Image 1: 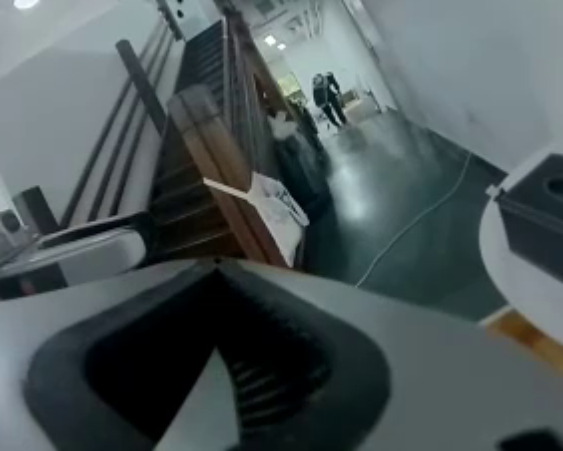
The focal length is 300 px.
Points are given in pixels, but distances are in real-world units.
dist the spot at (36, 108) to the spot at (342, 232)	2.54 metres.
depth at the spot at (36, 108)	1.73 metres.
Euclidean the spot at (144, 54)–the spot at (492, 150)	4.04 metres.
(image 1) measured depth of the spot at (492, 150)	1.68 metres.
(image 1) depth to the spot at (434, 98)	2.24 metres.
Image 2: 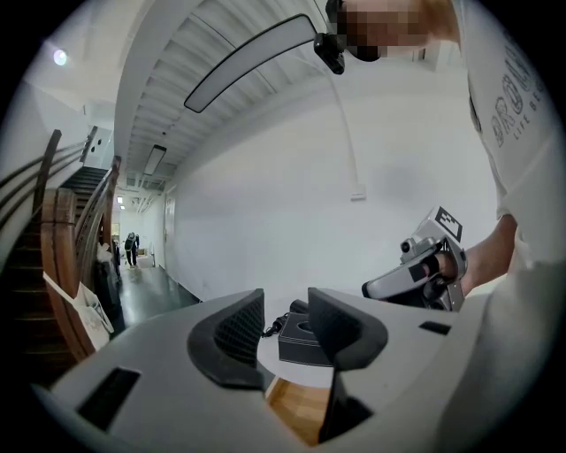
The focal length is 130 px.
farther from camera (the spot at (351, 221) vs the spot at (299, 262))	The spot at (299, 262).
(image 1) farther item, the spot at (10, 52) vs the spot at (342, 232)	The spot at (10, 52).
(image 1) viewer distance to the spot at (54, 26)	4.12 metres.
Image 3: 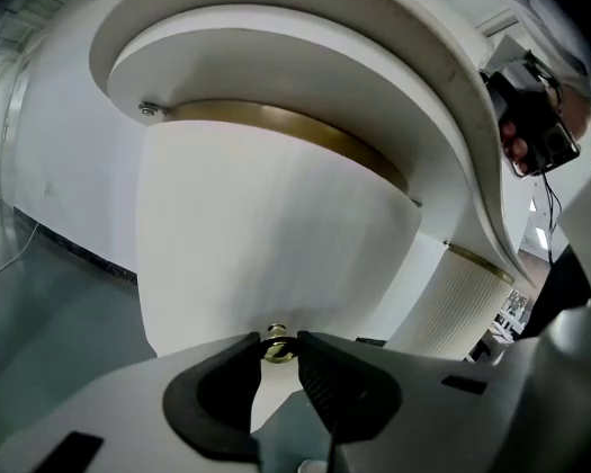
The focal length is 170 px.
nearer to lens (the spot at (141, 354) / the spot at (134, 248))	The spot at (141, 354).
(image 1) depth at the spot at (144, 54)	3.35 metres.
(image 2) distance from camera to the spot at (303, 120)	0.91 metres.
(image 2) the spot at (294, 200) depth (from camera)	0.93 metres.
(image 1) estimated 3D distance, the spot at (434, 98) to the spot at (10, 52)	7.73 metres.
